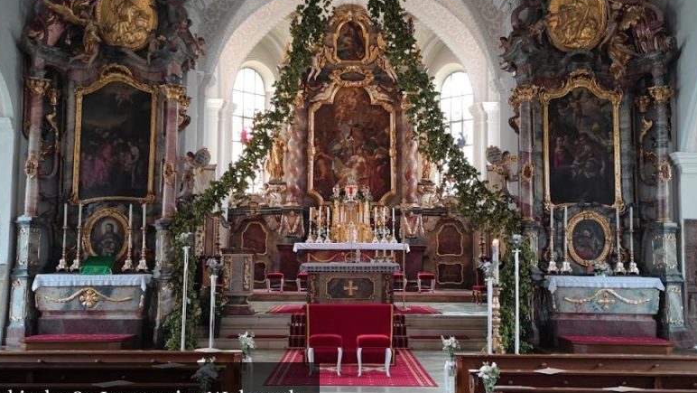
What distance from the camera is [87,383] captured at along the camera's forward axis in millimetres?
6421

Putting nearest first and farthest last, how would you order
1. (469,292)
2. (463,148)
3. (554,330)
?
(554,330), (469,292), (463,148)

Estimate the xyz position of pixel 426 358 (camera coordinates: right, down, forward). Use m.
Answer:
(1.16, 2.39, 12.15)

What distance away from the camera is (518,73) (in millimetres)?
13170

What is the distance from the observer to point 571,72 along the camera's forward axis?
13014 mm

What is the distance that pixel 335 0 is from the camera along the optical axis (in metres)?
22.7

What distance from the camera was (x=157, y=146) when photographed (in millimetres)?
13061

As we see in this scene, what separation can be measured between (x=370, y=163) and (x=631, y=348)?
38.4ft

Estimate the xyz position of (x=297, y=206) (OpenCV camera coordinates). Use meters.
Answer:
(-1.36, 0.26, 21.72)

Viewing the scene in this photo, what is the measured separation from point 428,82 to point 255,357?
15.7 feet

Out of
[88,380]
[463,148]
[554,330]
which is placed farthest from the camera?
[463,148]

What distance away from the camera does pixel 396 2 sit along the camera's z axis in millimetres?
10568

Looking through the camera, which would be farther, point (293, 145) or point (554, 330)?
point (293, 145)

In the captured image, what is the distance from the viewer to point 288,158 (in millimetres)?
22402

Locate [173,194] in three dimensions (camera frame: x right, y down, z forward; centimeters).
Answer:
(-272, -3, 1271)

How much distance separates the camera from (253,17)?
21038 mm

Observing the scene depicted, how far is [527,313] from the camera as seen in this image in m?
12.2

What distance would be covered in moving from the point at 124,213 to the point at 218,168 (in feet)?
29.2

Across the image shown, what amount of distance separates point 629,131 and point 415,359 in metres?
4.98

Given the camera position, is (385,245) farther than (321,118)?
No

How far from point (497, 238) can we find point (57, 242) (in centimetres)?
691

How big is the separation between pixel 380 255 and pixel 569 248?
313 inches

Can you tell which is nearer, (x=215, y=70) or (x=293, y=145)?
(x=215, y=70)
